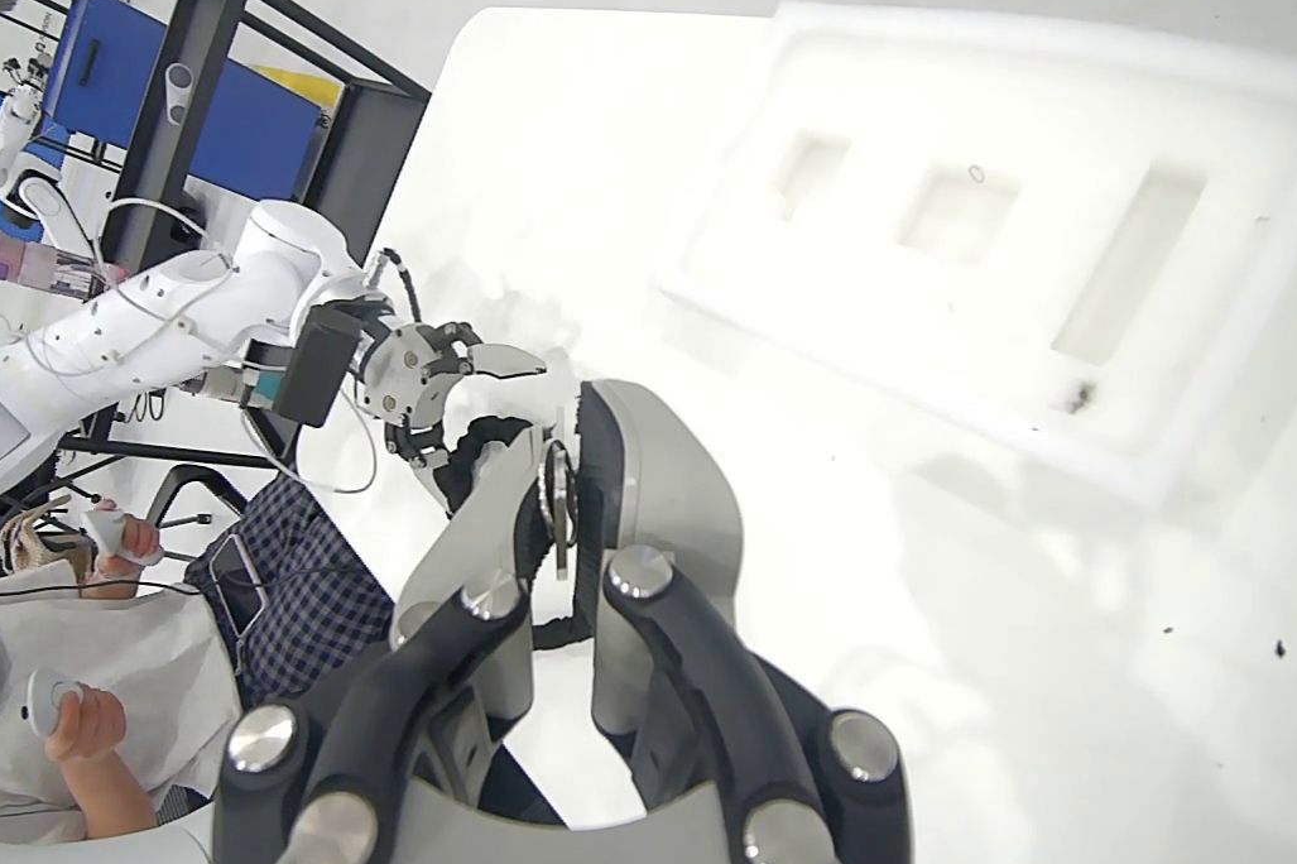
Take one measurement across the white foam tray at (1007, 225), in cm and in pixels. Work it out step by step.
True span: about 20.3 cm
Edge pixels: (927, 411), (1091, 32)
Span in pixels = sqrt((1091 - 927)^2 + (411 - 32)^2) = 413 px
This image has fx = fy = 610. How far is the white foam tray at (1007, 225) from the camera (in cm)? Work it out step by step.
Depth = focal length * true span / span in pixels = 610 * 20.3 / 413 = 30.0 cm
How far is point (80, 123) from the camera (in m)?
1.585
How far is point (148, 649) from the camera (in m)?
0.810
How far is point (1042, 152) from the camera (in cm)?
29.3
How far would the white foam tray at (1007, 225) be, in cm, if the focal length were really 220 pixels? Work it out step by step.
Depth = focal length * true span / span in pixels = 220 * 20.3 / 413 = 10.8 cm
